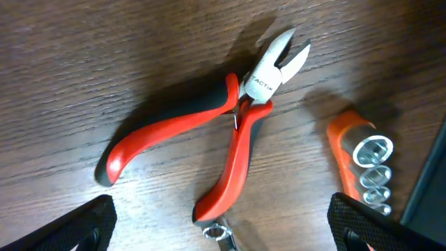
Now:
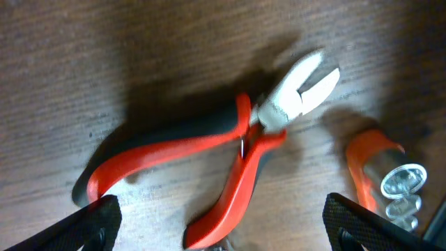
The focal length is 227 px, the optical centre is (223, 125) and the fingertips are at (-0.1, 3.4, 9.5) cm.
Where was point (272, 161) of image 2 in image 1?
[263, 139]
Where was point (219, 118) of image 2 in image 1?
[212, 95]
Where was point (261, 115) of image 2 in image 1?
[248, 90]
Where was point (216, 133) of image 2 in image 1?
[211, 108]
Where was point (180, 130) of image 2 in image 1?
[181, 107]
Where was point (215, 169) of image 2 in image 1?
[213, 147]
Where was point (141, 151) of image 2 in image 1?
[150, 129]
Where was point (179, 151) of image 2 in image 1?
[181, 127]
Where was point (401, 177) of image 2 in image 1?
[374, 151]
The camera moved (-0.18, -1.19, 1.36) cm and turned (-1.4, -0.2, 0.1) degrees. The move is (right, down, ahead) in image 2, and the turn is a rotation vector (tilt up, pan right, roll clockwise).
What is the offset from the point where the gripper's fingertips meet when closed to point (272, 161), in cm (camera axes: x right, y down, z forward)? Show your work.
In image 1: (263, 139)
Lens distortion: small
With the camera's turn undone = (263, 139) rotated by (1.4, 0.2, -0.1) degrees = (264, 133)
Shift in y = 133 - 161 = -28 px
Pixels from centre = 133 - 125 = 8 px
Depth = (focal length · move down - pixels from centre · move ahead) / shift = (227 · (-1.19) - 8 · 1.36) / (-28) = (-270.13 - 10.88) / (-28) = -281.01 / (-28) = 10.0 cm
Right of the camera = (x - centre x) · depth / focal length = (272 - 223) · 10.0 / 227 = 2.2 cm
Down from the camera = (y - centre y) · depth / focal length = (161 - 125) · 10.0 / 227 = 1.6 cm
Offset = (right, down, depth) - fingertips = (2.2, 1.6, 10.0) - (-0.1, 3.4, 9.5) = (2.3, -1.8, 0.5) cm
Is that point where the fingertips would close? maybe
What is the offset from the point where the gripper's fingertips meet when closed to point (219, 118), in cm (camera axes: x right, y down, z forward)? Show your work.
In image 1: (212, 95)
Lens distortion: small
With the camera's turn undone = (212, 95) rotated by (1.4, 0.2, -0.1) degrees = (213, 89)
Shift in y = 89 - 118 = -29 px
Pixels from centre = 89 - 125 = -36 px
Depth = (focal length · move down - pixels from centre · move ahead) / shift = (227 · (-1.19) - (-36) · 1.36) / (-29) = (-270.13 - (-48.96)) / (-29) = -221.17 / (-29) = 7.6 cm
Right of the camera = (x - centre x) · depth / focal length = (219 - 223) · 7.6 / 227 = -0.1 cm
Down from the camera = (y - centre y) · depth / focal length = (118 - 125) · 7.6 / 227 = -0.2 cm
Offset = (right, down, depth) - fingertips = (-0.1, -0.2, 7.6) - (-0.1, 3.4, 9.5) = (0.0, -3.6, -1.9) cm
Is that point where the fingertips would close? no
